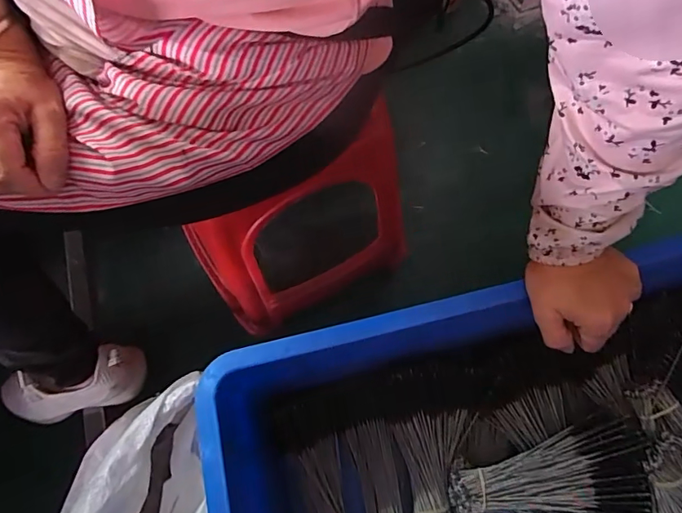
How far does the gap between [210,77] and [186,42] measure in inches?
1.02

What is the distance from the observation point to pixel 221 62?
32.0 cm

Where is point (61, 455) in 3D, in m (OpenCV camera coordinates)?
(-0.603, 0.428, 1.048)

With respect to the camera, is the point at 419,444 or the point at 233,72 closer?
the point at 233,72

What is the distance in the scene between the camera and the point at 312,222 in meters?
0.91

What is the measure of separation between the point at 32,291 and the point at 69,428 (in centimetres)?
64.1

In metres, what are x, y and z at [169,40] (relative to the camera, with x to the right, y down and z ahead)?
(-0.114, -0.144, 0.313)

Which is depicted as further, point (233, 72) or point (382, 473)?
point (382, 473)

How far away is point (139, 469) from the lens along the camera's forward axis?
16.12 inches

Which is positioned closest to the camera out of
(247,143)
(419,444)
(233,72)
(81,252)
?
(233,72)

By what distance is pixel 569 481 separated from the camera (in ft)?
1.67

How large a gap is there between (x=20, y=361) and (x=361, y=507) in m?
0.44

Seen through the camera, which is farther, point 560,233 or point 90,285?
point 90,285

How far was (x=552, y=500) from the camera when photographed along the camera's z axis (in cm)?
51.2

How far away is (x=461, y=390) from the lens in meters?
0.53

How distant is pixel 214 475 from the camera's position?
37.0cm

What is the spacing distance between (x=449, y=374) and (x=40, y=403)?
576 mm

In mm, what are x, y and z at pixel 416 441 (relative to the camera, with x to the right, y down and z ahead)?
(85, 205, 529)

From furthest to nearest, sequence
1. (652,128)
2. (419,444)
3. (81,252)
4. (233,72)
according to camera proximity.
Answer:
1. (81,252)
2. (419,444)
3. (233,72)
4. (652,128)

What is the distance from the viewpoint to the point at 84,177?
0.36m

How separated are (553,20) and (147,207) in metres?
0.86

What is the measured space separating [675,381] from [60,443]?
1157mm

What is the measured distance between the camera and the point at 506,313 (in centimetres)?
46.8
